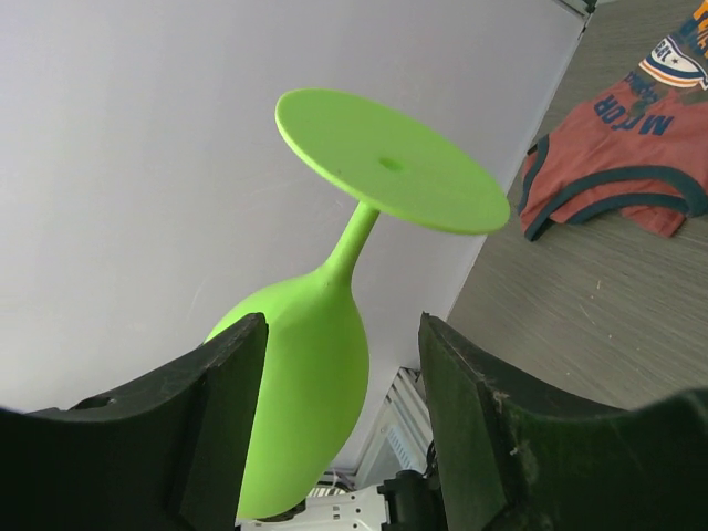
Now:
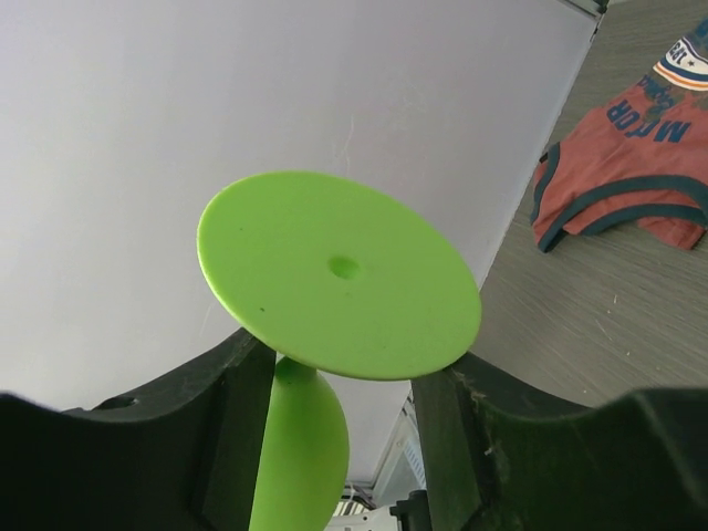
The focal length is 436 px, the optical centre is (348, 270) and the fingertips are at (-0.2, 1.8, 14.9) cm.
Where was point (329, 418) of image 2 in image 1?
[351, 354]
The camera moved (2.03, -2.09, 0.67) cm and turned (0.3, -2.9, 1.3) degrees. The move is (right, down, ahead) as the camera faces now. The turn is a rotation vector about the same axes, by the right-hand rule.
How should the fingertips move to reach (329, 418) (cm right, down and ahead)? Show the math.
Match in image 1: (351, 354)
Lens distortion: small
Without the rotation = (351, 354) rotated by (-0.3, 2.9, -1.3) degrees = (375, 356)
Shift in y = 356 - 418 = -62 px
Pixels from centre = 356 - 270 = 86 px
Depth = (focal length * move down - pixels from centre * move ahead) / shift = (436 * (-2.09) - 86 * 0.67) / (-62) = (-911.24 - 57.62) / (-62) = -968.86 / (-62) = 15.6 cm
Right of the camera = (x - centre x) * depth / focal length = (329 - 348) * 15.6 / 436 = -0.7 cm
Down from the camera = (y - centre y) * depth / focal length = (418 - 270) * 15.6 / 436 = 5.3 cm
Offset = (right, down, depth) - fingertips = (-0.7, 5.3, 15.6) - (-0.2, 1.8, 14.9) = (-0.5, 3.5, 0.7) cm
Would closing now pinch that exact spot? no
